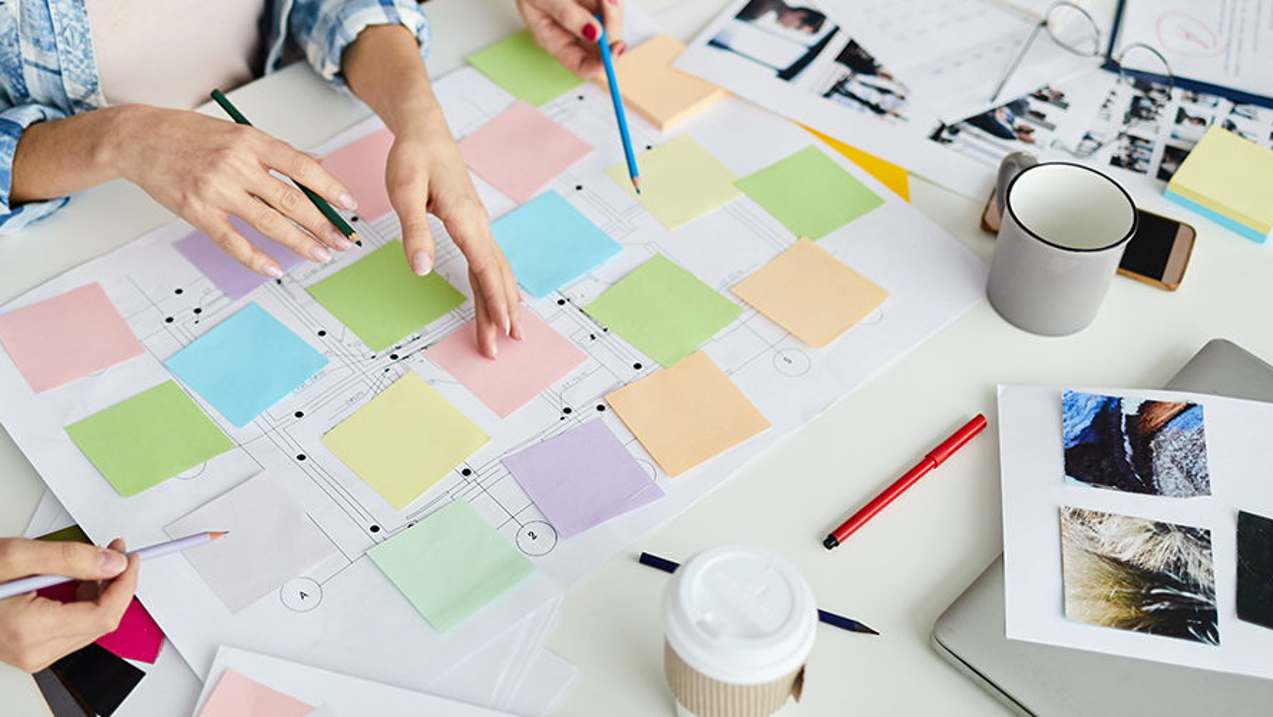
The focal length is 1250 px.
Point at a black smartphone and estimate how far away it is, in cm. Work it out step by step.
Location: (1140, 251)
Endpoints: (982, 214), (1189, 255)
Apparent size = √((1189 - 982)² + (255 - 214)²) = 211 px
Physical size ≈ 14.5 cm
Depth = focal length · physical size / apparent size = 1250 · 14.5 / 211 = 85.9 cm
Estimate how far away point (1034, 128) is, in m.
0.96
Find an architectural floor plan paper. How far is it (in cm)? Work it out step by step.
Location: (344, 506)
Endpoints: (68, 506), (956, 245)
Apparent size = √((956 - 68)² + (506 - 245)²) = 926 px
Physical size ≈ 59.5 cm
Depth = focal length · physical size / apparent size = 1250 · 59.5 / 926 = 80.3 cm
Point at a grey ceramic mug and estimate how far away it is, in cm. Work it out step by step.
Location: (1057, 244)
Endpoints: (1038, 333), (1071, 165)
Apparent size = √((1071 - 1038)² + (333 - 165)²) = 171 px
Physical size ≈ 11.1 cm
Depth = focal length · physical size / apparent size = 1250 · 11.1 / 171 = 81.1 cm
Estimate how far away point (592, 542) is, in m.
0.73
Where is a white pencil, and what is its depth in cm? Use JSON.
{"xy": [55, 578], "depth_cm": 66.6}
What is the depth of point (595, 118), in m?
0.98
